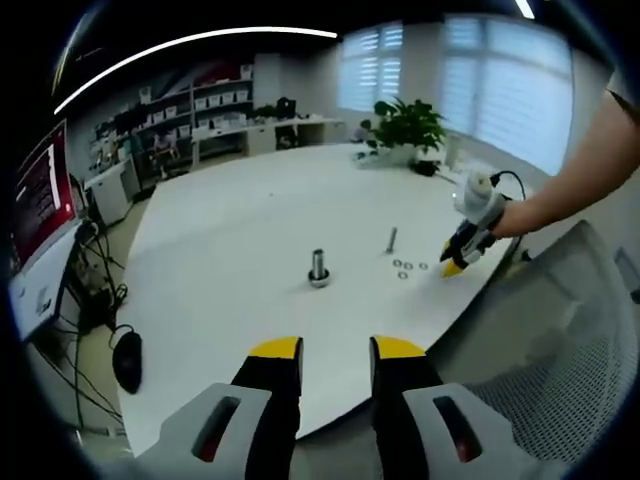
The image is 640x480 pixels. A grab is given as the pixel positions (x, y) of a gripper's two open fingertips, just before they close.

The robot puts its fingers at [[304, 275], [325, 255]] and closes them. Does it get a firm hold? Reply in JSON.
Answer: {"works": true}

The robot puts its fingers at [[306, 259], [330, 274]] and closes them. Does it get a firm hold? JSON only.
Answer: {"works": true}

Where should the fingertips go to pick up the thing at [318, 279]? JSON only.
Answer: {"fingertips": [[307, 267], [328, 268]]}

